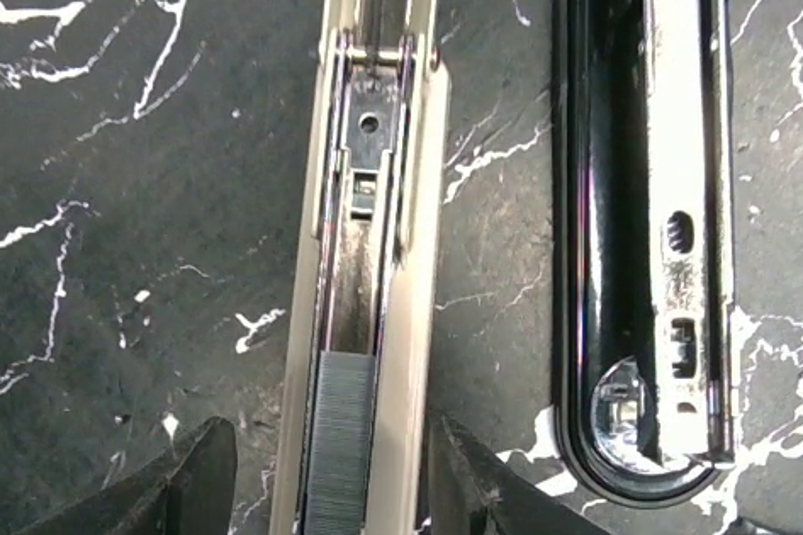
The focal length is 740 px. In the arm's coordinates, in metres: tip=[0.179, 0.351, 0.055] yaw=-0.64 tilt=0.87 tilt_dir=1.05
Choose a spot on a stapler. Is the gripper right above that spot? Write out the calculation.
Stapler: pixel (357, 355)
Where the gripper would land: (336, 427)
Error right in the picture ≈ 0.004 m
Error up in the picture ≈ 0.016 m
Picture right, in the arm's axes = (cos(yaw), sin(yaw)) = (cos(-0.64), sin(-0.64)) = (0.802, -0.597)
Picture up, in the arm's axes = (-sin(yaw), cos(yaw)) = (0.597, 0.802)
Move = error right · picture right + error up · picture up = 0.004 · (0.802, -0.597) + 0.016 · (0.597, 0.802) = (0.013, 0.010) m
New position = tip + move = (0.179, 0.351) + (0.013, 0.010) = (0.192, 0.361) m
Distance to move = √(0.013² + 0.010²) = 0.016 m
Lined up (within 0.02 m)? 0.016 < 0.02, so yes
